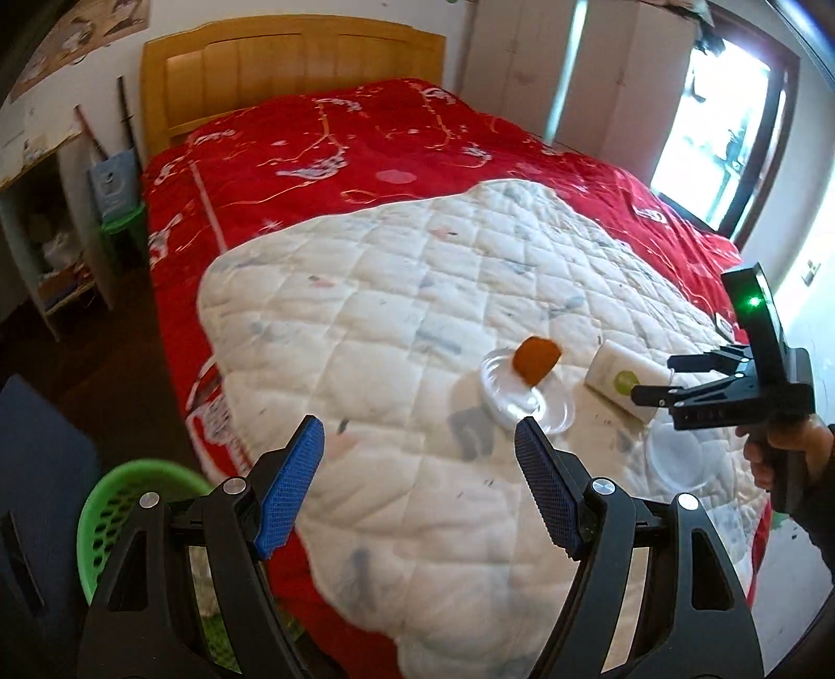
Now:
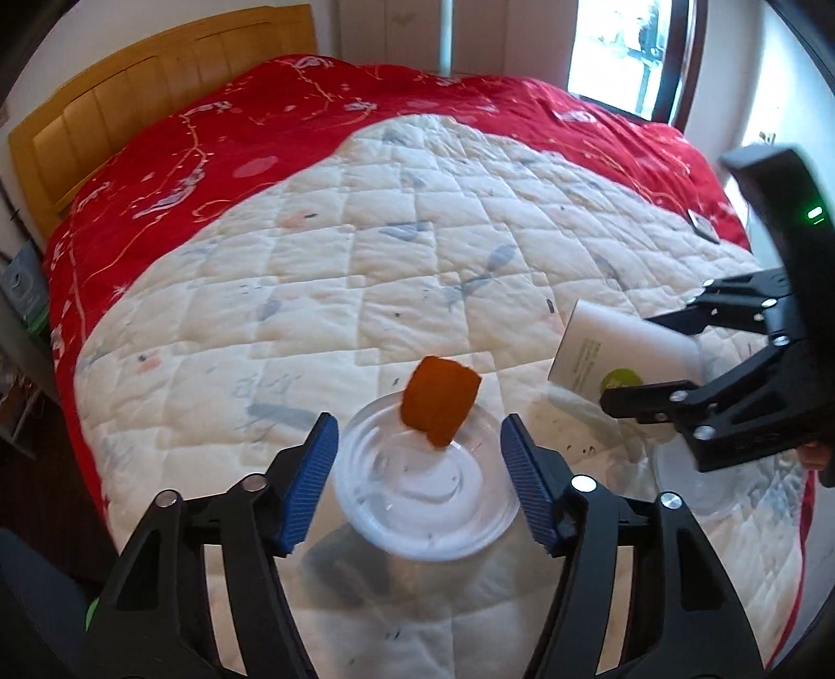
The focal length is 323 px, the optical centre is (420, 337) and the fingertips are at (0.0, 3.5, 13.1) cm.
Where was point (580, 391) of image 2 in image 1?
[602, 384]
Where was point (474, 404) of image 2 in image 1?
[551, 370]
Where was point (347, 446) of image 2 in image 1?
[483, 366]
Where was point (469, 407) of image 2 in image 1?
[548, 371]
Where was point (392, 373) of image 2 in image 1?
[504, 343]
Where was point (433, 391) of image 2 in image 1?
[535, 353]
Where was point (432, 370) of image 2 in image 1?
[535, 343]
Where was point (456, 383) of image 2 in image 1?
[548, 352]
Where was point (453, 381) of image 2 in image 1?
[547, 350]
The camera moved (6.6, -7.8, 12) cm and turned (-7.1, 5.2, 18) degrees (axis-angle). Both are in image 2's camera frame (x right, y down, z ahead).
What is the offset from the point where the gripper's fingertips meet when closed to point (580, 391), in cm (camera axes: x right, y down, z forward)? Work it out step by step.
Same point in image 1: (602, 384)
Lens distortion: too large to triangulate
Depth by eye: about 16.0 cm
Right of the camera: about 8.8 cm
Down from the camera: about 3.0 cm
From the fingertips = (right, down, depth) - fingertips = (8.8, 3.0, 16.0) - (0.0, 3.5, 13.1) = (8.8, -0.5, 2.9) cm
Between the fingers? no
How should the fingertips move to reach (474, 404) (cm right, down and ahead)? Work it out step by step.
Same point in image 1: (551, 370)
Lens distortion: small
With the camera's turn undone = (551, 370) rotated by (7.1, -5.2, -18) degrees = (516, 294)
Disparity in y = 294 - 404 = -110 px
Pixels from centre = 294 - 337 = -43 px
Depth = (focal length * move down - pixels from centre * move ahead) / disparity = (323 * (-7.8) - (-43) * 12) / (-110) = (-2519.4 - (-516)) / (-110) = -2003.4 / (-110) = 18.2 cm
Right of the camera = (x - centre x) * depth / focal length = (474 - 420) * 18.2 / 323 = 3.0 cm
Down from the camera = (y - centre y) * depth / focal length = (404 - 337) * 18.2 / 323 = 3.8 cm
From the fingertips = (right, down, depth) - fingertips = (3.0, 3.8, 18.2) - (0.0, 3.5, 13.1) = (3.0, 0.3, 5.1) cm
Between the fingers? no
